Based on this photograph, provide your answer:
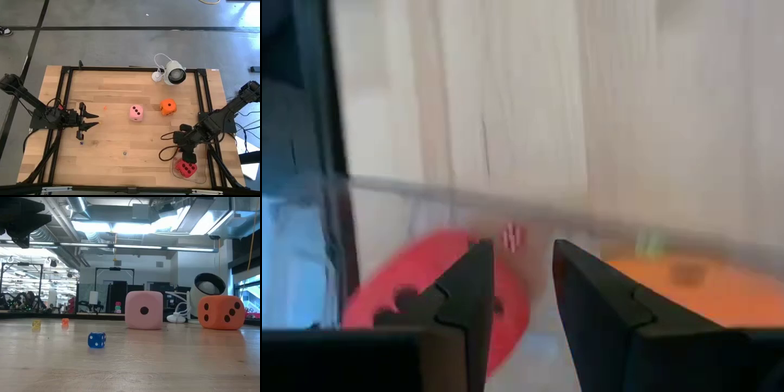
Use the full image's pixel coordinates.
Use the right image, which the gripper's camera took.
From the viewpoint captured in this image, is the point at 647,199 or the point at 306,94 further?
the point at 306,94

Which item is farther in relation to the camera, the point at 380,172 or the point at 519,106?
the point at 380,172

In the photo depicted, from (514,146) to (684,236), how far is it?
120 millimetres

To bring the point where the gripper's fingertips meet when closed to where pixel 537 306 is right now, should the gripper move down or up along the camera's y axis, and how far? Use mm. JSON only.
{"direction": "down", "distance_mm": 58}

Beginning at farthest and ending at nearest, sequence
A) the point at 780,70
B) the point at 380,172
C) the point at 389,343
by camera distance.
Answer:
1. the point at 380,172
2. the point at 780,70
3. the point at 389,343

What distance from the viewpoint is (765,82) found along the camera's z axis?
0.21 metres

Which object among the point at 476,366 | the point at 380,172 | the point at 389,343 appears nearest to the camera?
the point at 389,343

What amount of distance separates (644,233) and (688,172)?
0.04 metres

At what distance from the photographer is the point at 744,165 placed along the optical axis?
21.3cm

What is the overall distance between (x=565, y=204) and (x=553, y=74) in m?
0.09

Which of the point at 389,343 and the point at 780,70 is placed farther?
the point at 780,70

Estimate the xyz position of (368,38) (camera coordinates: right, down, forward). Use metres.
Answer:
(-0.119, -0.121, 0.260)

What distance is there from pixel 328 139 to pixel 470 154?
0.12 metres

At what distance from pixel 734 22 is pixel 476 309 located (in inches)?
8.91

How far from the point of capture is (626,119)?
0.23m

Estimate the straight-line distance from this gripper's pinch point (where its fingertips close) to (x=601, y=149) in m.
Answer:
0.14

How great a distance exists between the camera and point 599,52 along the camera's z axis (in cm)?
22.5

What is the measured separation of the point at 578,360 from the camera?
87 mm

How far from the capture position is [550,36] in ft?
0.76

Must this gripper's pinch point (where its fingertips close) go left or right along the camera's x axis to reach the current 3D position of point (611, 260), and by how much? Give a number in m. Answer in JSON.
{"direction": "right", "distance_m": 0.055}

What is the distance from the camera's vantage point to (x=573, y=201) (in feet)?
0.77

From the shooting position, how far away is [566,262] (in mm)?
92

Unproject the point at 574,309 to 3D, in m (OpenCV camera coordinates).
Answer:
(0.012, 0.028, 0.088)

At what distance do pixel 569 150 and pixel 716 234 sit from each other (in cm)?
10.0

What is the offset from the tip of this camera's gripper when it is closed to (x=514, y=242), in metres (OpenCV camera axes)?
(-0.008, 0.014, 0.136)

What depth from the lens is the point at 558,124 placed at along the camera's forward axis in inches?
9.21

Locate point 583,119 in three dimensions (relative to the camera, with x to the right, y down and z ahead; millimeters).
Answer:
(38, -49, 230)
